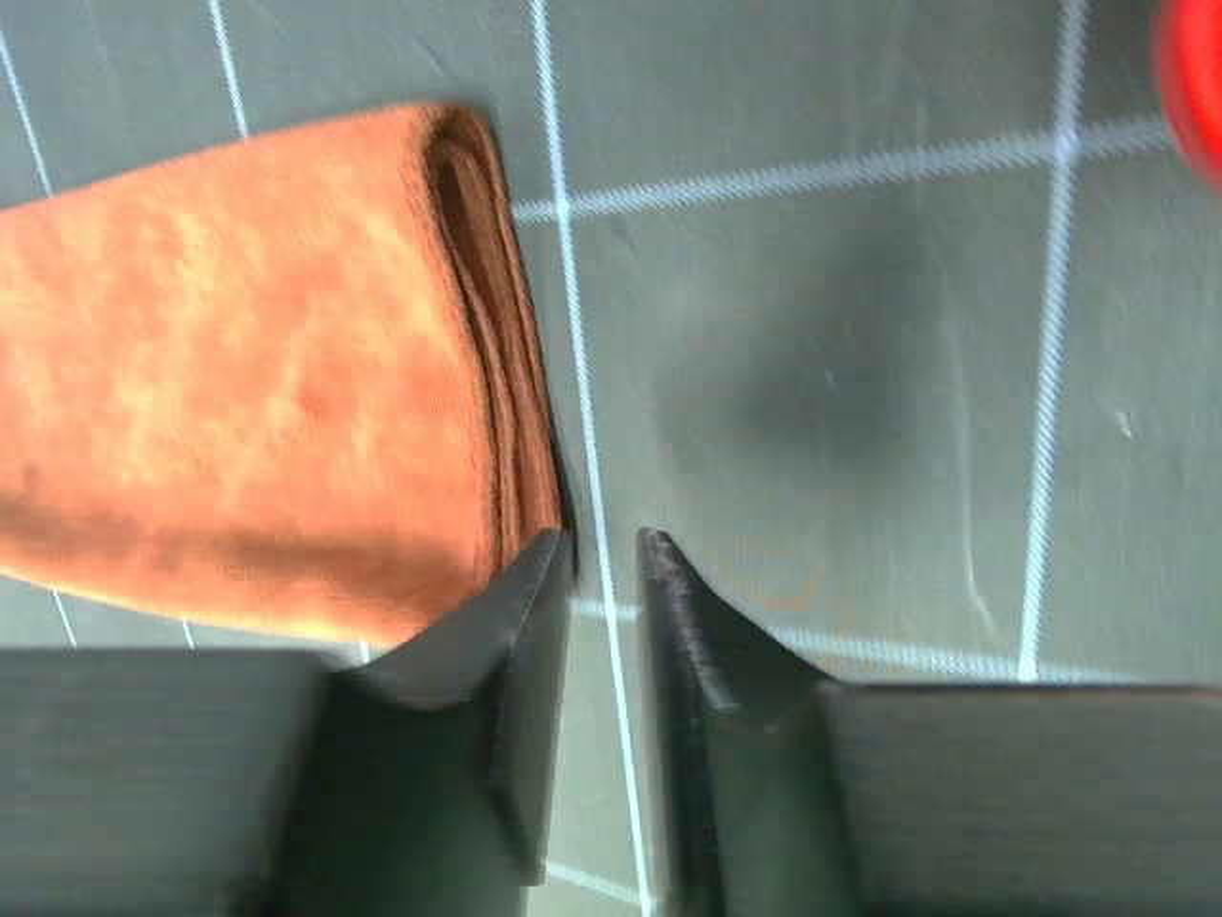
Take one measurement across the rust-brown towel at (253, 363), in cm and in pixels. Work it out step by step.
Physical size ≈ 14.7 cm
Opposite edges: (218, 150), (298, 635)
Size in the image = sqrt((298 - 218)^2 + (635 - 150)^2) = 492 px
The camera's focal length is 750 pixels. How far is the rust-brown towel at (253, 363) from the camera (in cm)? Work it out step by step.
Depth = focal length * physical size / size in the image = 750 * 14.7 / 492 = 22.4 cm
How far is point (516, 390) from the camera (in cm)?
19.3
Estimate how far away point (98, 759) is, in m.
0.032
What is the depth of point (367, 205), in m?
0.183
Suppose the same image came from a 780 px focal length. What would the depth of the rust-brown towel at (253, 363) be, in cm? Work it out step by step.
Depth = focal length * physical size / size in the image = 780 * 14.7 / 492 = 23.3 cm
